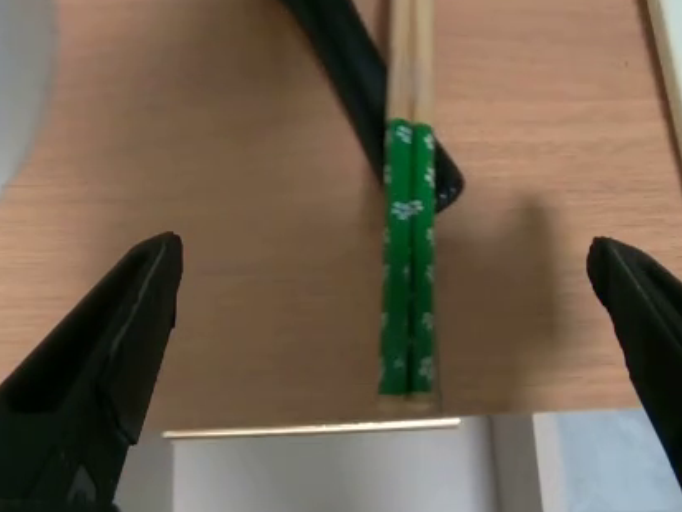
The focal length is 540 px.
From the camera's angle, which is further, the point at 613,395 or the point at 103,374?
the point at 613,395

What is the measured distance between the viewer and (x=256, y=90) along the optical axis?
170 mm

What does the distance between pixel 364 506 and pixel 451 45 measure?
476 mm

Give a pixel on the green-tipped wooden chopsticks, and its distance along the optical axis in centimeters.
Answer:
[408,250], 15.2 centimeters

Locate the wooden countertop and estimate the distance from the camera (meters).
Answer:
[256, 332], 0.154 meters

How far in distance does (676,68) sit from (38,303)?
0.657 feet

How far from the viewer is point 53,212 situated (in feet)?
0.53

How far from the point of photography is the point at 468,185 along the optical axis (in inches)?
6.42

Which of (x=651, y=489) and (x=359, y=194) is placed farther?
(x=651, y=489)

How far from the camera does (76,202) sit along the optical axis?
16.2cm

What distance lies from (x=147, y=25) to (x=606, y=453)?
0.93 m

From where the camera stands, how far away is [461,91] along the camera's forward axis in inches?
6.74

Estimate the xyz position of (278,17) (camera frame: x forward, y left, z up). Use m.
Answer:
(0.177, 0.021, 0.078)

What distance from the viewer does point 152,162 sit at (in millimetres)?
165

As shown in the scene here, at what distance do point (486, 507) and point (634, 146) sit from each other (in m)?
0.47

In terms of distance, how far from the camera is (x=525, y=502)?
1.466ft

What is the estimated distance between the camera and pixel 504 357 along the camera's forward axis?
152 millimetres

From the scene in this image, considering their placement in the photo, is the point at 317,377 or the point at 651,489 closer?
the point at 317,377

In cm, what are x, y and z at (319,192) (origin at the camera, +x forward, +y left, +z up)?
(16.3, 0.7, 1.9)
